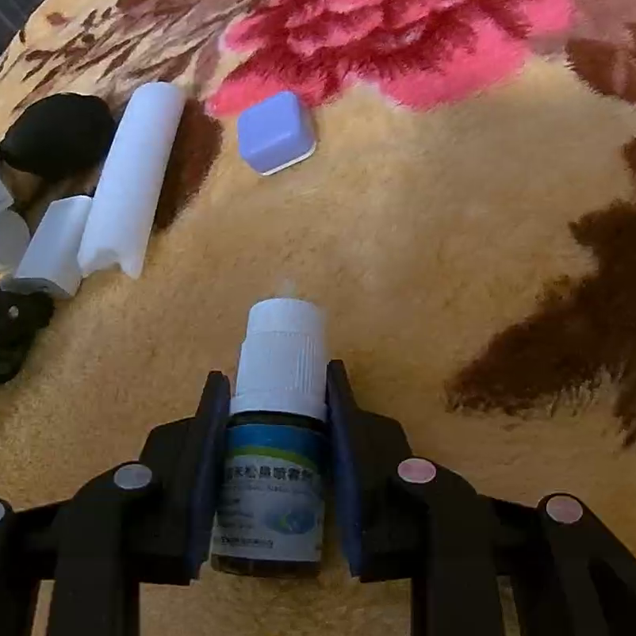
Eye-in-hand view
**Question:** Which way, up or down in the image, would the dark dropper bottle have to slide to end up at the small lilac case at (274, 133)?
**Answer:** up

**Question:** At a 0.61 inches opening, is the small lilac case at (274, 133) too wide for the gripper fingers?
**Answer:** yes

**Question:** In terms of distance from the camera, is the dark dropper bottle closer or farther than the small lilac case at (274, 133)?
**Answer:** closer

